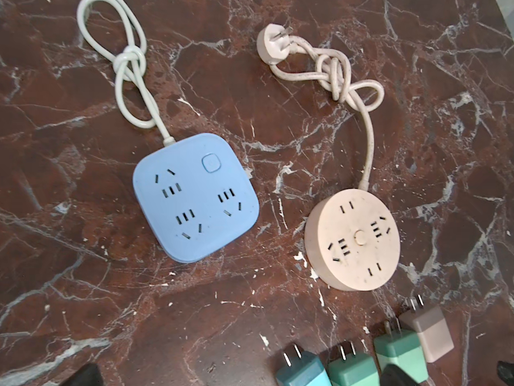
Prompt: From the fingertips, how far forward (along the gripper axis) is the blue socket block at pixel x=195, y=197? In centimeters, please.
Response: Close to 17.1 cm.

Prompt: Is the blue socket block at pixel x=195, y=197 sitting left or right of the fingertips?
Response: left

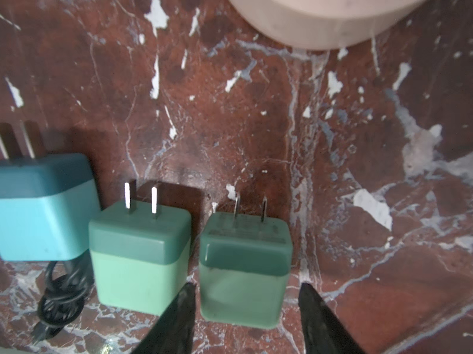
Prompt: From the fingertips, how far forward (along the gripper axis) is the teal-blue plug at pixel x=32, y=208? In centimeters, please.
Response: Close to 1.1 cm.

Prompt: Is the teal-blue plug at pixel x=32, y=208 sitting left or right of the fingertips?
Response: left

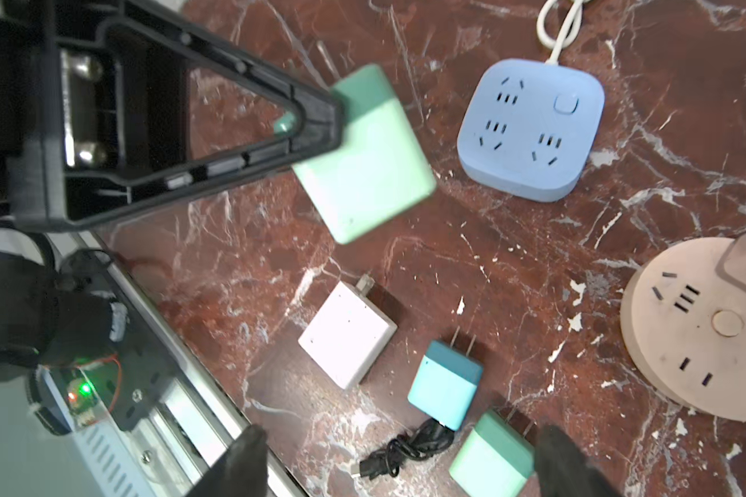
Prompt: From the fingertips, how far forward (along the gripper axis) is the mint charger at pixel x=367, y=160? In centimeters, please.
Response: Close to 6.0 cm.

